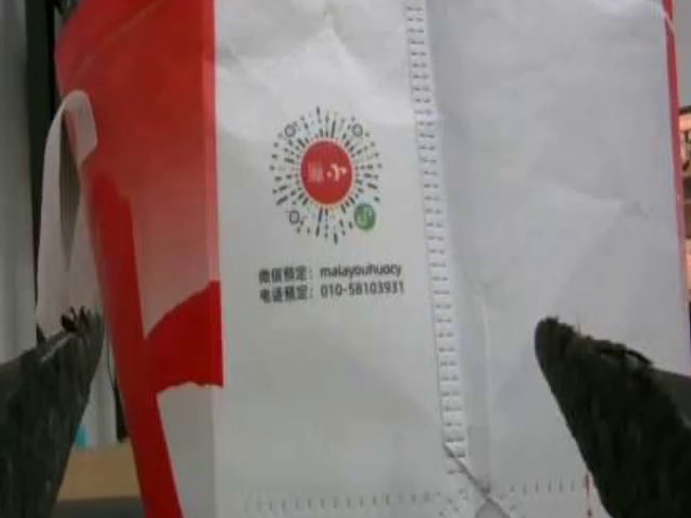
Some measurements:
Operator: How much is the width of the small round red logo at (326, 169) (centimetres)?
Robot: About 2.1 cm.
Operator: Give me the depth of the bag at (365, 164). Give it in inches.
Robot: About 8.3 in.
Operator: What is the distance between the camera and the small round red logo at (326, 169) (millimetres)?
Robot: About 210 mm.
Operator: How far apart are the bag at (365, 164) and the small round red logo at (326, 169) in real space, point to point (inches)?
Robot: About 0.6 in.
